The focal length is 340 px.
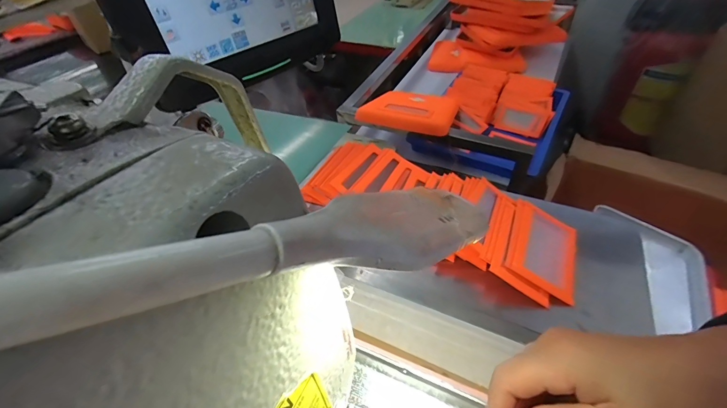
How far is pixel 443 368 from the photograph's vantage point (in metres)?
0.283

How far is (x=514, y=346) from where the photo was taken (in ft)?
0.959

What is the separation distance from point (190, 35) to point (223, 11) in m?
0.036

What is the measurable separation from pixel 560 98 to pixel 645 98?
2.185 ft

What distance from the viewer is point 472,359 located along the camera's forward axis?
0.941 feet

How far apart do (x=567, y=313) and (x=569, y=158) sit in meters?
0.679

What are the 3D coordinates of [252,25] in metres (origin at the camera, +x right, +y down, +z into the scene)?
(-0.099, -0.161, 0.309)

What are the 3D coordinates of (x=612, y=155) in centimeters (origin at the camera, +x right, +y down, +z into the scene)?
(69.4, -13.5, 95.8)

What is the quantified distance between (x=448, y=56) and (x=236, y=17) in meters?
0.915

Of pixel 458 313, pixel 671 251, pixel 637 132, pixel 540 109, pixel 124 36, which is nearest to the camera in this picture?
pixel 124 36

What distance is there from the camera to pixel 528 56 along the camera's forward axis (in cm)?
99.2

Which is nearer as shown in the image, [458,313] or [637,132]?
[458,313]

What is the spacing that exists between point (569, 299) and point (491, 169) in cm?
41.8

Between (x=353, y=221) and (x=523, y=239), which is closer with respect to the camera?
(x=353, y=221)

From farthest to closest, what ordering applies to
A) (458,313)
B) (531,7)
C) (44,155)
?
(531,7), (458,313), (44,155)

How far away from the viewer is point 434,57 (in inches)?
43.59

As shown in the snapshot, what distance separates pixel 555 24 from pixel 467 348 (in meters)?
1.103

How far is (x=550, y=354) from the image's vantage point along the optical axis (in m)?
0.210

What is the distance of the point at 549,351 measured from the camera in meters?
0.211

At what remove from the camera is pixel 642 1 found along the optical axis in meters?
1.157

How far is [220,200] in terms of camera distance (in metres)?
0.063

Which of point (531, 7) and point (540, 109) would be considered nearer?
point (540, 109)

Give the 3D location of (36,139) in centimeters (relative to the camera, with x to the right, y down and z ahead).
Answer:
(-6.9, -1.3, 7.2)
